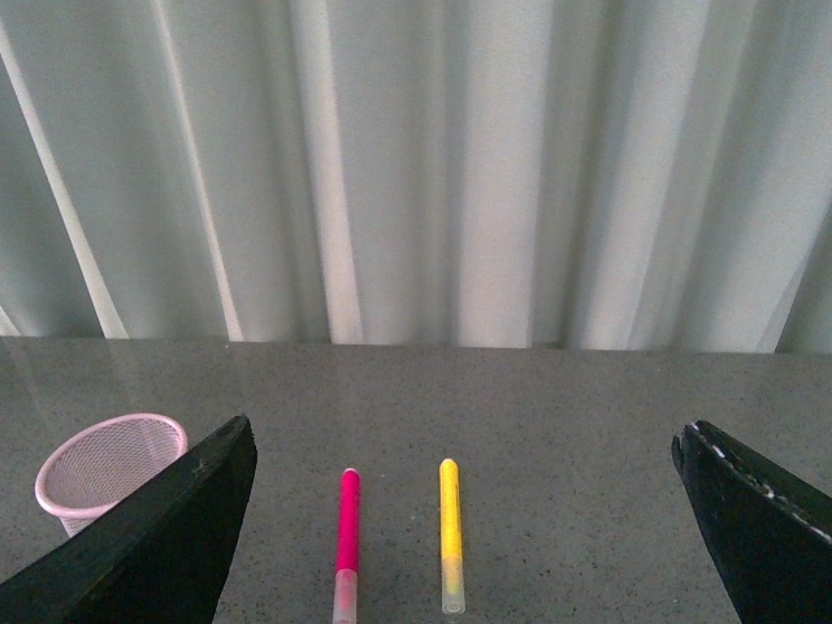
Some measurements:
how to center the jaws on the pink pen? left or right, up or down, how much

60 millimeters left; 273 millimeters down.

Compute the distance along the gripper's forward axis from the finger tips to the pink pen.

About 140 millimeters.

